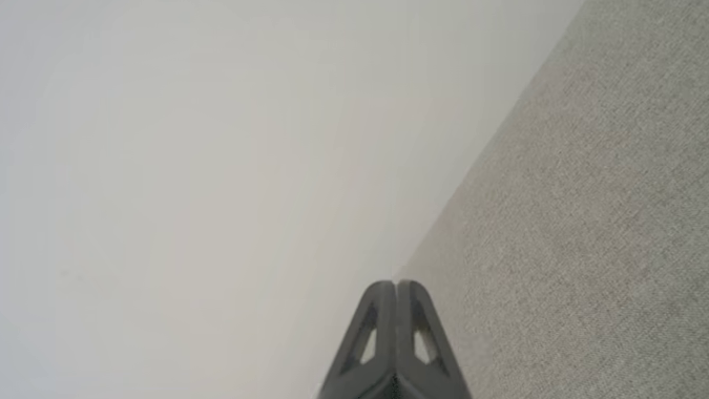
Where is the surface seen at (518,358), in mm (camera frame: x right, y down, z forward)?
(79, 76, 242)

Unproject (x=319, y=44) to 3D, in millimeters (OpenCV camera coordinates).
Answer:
(-36, -169, 571)

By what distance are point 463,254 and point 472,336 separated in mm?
71

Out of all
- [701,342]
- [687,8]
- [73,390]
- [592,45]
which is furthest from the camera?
[73,390]

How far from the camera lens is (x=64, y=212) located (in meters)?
0.686

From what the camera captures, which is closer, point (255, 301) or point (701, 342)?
point (701, 342)

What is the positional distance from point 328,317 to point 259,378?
17.6 cm

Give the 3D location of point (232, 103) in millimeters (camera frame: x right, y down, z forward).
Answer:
(-137, -110, 607)

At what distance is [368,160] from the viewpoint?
0.647m

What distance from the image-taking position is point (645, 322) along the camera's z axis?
0.182 m

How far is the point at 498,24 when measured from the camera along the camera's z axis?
0.554 m

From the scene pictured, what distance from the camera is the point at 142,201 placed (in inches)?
26.66

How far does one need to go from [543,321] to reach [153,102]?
1.689 ft

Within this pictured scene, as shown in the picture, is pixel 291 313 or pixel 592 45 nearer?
pixel 592 45

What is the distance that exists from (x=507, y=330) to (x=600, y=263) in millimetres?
65

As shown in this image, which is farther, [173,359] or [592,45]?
[173,359]

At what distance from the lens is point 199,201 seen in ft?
2.225

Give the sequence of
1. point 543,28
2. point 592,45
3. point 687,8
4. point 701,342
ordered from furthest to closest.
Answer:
point 543,28 → point 592,45 → point 687,8 → point 701,342

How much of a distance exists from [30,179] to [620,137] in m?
0.670

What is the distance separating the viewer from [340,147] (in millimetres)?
637

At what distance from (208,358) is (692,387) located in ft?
2.561

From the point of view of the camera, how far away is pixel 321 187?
66.9 cm

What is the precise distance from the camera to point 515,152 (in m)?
0.334
